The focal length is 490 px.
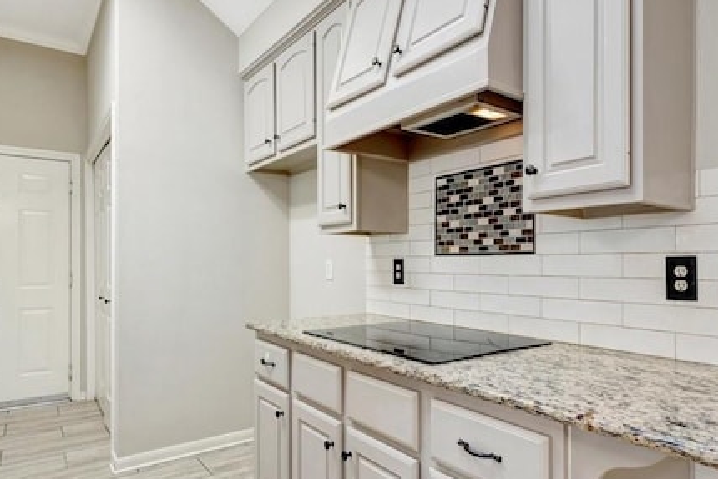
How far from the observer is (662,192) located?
1.18 metres

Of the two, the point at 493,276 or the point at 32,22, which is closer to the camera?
the point at 493,276

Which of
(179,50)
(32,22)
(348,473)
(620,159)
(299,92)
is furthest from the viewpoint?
(32,22)

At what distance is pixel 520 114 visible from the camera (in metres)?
1.53

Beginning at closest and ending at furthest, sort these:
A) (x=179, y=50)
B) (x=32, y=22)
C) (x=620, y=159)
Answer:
(x=620, y=159) → (x=179, y=50) → (x=32, y=22)

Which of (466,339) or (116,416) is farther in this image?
(116,416)

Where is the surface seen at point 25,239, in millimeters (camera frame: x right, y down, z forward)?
(-2686, 12, 4395)

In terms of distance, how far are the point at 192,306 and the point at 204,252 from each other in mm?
339

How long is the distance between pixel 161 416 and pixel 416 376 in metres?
2.36

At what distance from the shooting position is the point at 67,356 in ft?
14.8

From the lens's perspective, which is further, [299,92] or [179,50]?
[179,50]

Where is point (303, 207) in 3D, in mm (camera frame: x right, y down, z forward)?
(-355, -206, 3368)

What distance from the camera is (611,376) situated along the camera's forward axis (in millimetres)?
1114

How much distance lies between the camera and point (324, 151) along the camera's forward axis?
2286 mm

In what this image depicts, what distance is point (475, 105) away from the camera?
1.48 metres

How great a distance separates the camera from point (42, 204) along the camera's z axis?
176 inches

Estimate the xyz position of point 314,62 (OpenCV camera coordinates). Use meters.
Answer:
(-0.21, -0.90, 2.61)

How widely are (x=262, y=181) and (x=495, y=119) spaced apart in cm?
211

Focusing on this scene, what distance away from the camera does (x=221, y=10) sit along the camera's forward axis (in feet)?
10.8

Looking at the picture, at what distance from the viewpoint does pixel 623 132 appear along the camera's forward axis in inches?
45.1

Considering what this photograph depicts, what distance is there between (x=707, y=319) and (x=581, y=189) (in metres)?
0.49

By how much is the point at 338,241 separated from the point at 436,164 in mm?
973

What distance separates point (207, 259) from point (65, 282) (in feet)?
6.54
